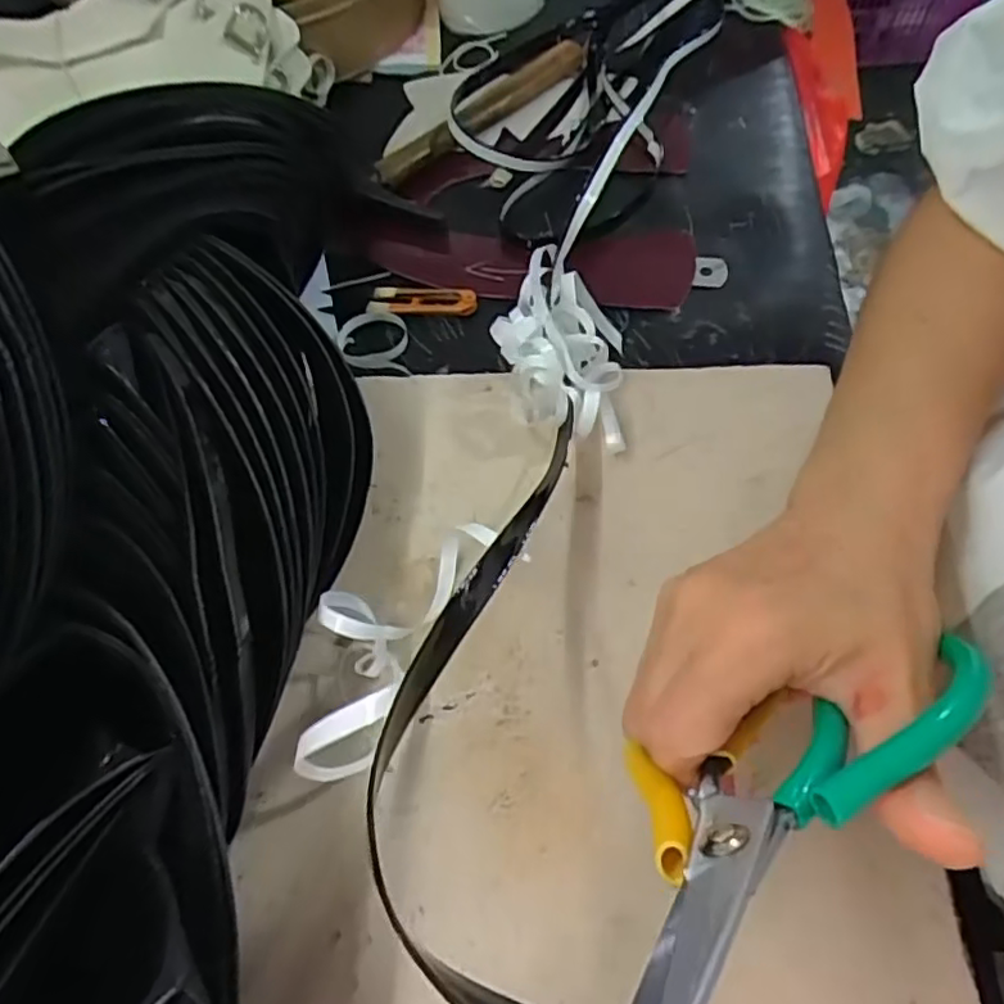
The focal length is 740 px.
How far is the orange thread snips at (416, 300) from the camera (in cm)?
48.6
